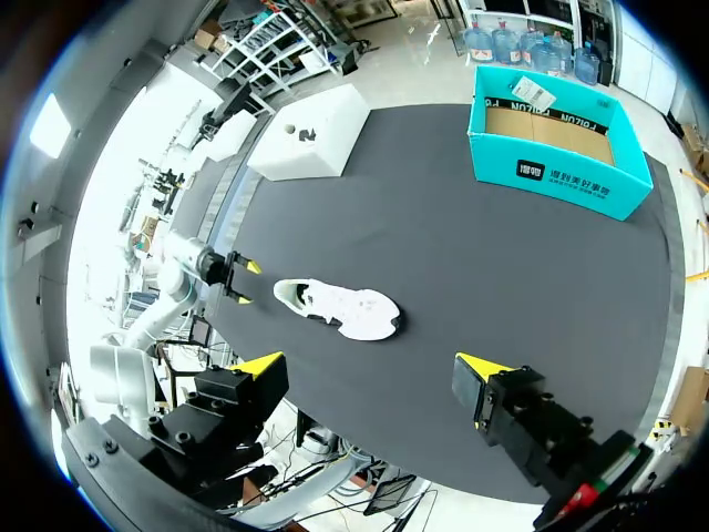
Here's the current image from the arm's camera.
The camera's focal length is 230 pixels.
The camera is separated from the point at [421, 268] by nineteen inches.
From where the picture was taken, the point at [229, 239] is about thirty-five inches away.
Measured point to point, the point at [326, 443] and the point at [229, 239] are forty-three inches apart.
